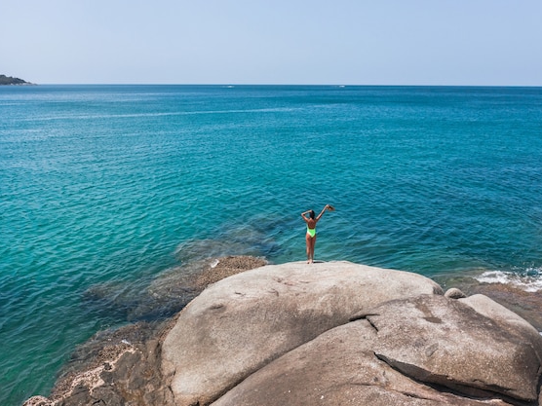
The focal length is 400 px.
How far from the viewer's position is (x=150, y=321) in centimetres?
2287

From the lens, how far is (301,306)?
17.3 metres

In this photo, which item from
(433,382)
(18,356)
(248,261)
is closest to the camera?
(433,382)

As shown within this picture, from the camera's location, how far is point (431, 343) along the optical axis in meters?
13.0

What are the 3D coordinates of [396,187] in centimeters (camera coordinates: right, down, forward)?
(1555, -193, 4974)

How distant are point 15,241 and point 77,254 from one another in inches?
245

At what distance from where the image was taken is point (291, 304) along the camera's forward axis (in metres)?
17.4

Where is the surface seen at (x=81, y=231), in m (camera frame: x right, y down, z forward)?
(-16.77, 2.50, 35.22)

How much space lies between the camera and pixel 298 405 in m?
12.1

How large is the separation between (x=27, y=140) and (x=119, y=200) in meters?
48.8

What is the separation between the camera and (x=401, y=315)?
48.2 ft

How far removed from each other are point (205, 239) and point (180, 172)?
23.9m

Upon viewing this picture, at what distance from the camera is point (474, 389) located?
473 inches

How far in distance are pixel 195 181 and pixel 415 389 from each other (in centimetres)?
4300

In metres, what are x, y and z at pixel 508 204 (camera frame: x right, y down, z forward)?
(25.18, 0.21, 42.59)

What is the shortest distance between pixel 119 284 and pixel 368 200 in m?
28.4

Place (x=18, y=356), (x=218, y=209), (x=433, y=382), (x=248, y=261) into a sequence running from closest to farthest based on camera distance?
(x=433, y=382) → (x=18, y=356) → (x=248, y=261) → (x=218, y=209)

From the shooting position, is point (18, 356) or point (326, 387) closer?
point (326, 387)

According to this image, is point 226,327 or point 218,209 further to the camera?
point 218,209

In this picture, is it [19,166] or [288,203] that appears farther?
[19,166]

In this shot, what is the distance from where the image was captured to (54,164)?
59573 millimetres

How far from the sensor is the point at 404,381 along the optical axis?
1228cm

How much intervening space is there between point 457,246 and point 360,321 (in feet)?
70.1
